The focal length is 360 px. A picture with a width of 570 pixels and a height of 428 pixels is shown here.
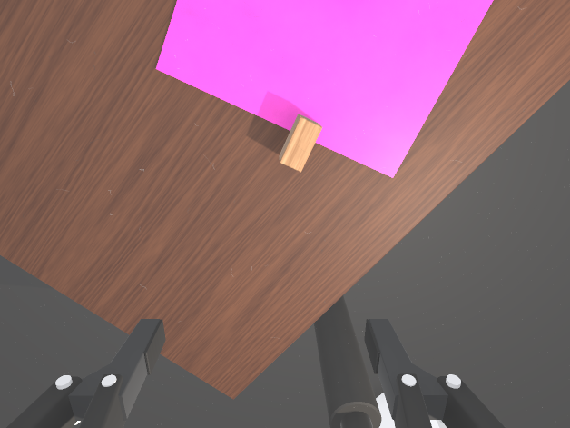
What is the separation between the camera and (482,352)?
5.523 feet

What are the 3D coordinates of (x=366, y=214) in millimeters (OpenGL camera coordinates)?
(115, 0, -511)

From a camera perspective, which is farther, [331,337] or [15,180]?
[331,337]

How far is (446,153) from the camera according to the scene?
0.484 m

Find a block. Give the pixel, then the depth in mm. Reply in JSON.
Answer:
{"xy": [299, 143], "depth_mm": 426}

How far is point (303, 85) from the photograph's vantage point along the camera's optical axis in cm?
44.8

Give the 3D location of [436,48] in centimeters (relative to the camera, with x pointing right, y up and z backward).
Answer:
(18.4, 20.1, -43.7)

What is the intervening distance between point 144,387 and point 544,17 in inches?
75.74

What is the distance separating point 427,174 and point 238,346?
15.47 inches

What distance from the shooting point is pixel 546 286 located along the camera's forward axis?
1.569m

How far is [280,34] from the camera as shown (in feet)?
1.403

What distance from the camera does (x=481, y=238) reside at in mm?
1483

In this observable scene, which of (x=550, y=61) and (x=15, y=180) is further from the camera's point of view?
(x=15, y=180)

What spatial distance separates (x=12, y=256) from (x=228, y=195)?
12.93 inches

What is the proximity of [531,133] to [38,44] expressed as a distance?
1.519 m

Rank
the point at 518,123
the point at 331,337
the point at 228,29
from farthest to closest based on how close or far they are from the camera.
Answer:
the point at 331,337
the point at 518,123
the point at 228,29

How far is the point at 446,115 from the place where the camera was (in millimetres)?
467

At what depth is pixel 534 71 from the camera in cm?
45.1
